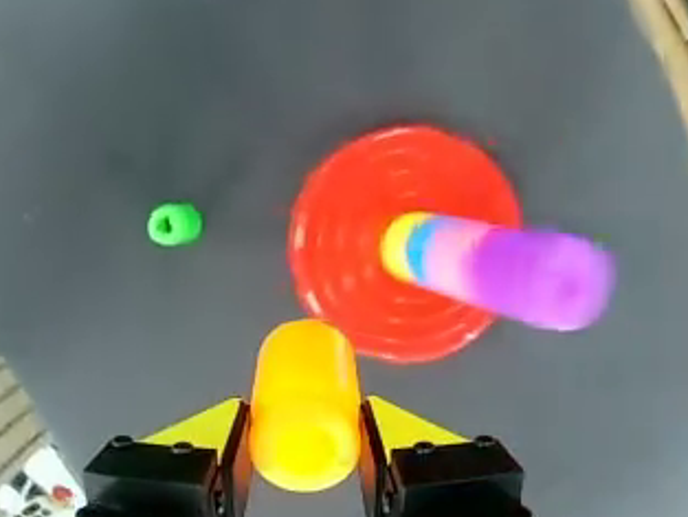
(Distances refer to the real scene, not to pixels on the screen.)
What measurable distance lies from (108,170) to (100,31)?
0.12m

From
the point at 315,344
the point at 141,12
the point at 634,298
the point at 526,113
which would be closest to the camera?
the point at 315,344

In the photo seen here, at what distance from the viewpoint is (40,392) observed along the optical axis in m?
0.33

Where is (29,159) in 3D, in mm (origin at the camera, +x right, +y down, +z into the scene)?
(-252, -77, 306)

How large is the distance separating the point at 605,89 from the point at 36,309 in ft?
1.73

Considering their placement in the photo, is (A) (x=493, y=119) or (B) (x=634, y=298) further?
(B) (x=634, y=298)

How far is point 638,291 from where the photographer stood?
1.244 ft

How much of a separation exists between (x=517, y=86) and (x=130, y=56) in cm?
31.0

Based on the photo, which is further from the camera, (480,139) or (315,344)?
(480,139)

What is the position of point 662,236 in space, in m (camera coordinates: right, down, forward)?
(0.312, -0.017, 0.377)

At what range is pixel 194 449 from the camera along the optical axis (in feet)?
0.32

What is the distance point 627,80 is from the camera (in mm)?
356

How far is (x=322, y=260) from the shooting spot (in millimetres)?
319

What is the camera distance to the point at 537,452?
383 millimetres

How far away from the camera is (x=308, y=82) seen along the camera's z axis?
0.33 meters

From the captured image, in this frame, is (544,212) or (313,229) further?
(544,212)

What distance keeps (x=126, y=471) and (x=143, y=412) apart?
0.29 m

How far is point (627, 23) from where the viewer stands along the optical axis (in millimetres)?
351

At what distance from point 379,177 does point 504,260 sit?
0.551 ft

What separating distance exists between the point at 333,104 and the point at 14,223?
0.904 feet

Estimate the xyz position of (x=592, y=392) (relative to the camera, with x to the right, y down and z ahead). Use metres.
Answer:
(0.236, 0.129, 0.384)

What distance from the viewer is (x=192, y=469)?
0.09 metres

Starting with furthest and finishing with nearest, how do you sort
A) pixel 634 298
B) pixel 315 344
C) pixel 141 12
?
pixel 634 298
pixel 141 12
pixel 315 344
